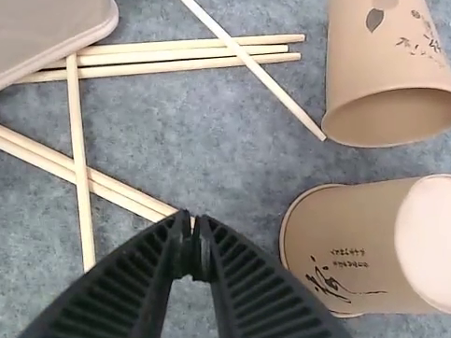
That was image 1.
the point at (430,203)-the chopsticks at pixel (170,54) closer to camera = the point at (430,203)
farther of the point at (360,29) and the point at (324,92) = the point at (324,92)
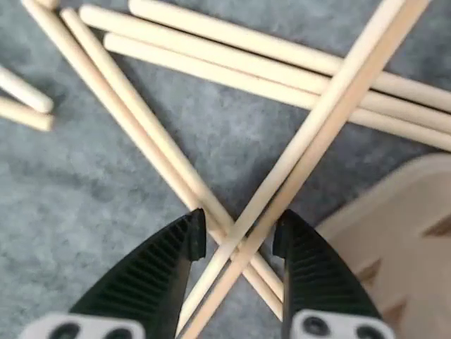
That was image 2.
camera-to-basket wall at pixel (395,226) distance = 5 in
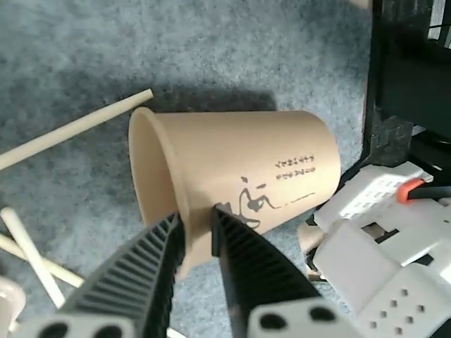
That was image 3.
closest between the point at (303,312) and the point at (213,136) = the point at (303,312)
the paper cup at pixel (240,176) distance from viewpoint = 6 in
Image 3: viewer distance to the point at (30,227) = 7 in
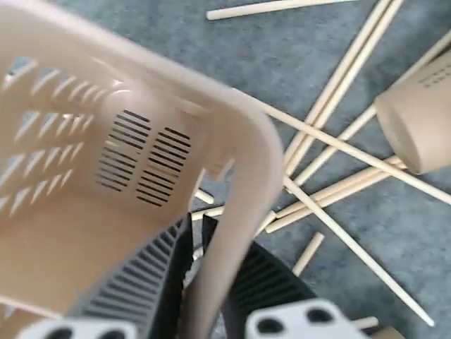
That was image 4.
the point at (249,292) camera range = 4 in
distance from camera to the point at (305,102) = 9 in
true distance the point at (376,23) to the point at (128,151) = 8 in
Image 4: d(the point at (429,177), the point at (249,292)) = 7 in
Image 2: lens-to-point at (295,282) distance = 4 in
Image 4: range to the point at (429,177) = 9 in
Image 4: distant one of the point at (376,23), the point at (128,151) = the point at (128,151)
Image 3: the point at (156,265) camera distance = 4 in
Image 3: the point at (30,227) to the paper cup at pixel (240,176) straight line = 5 in
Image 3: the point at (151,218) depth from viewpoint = 8 in
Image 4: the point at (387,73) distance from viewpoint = 8 in
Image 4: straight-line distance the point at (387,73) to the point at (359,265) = 5 in
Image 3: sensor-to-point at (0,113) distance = 6 in
